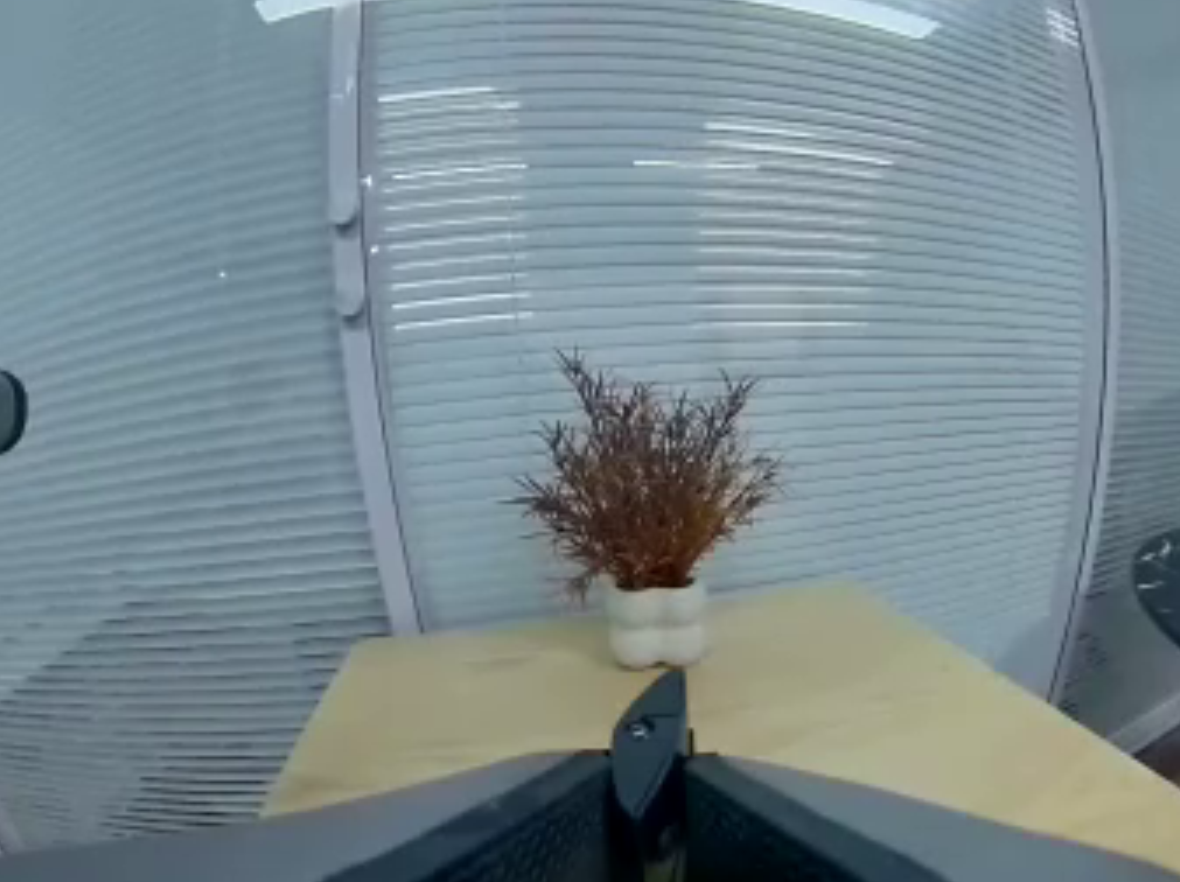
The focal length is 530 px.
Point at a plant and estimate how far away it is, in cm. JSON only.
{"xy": [653, 477], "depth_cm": 43.8}
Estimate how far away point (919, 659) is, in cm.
47.1
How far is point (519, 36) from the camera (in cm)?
47.0
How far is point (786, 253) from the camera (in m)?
0.589
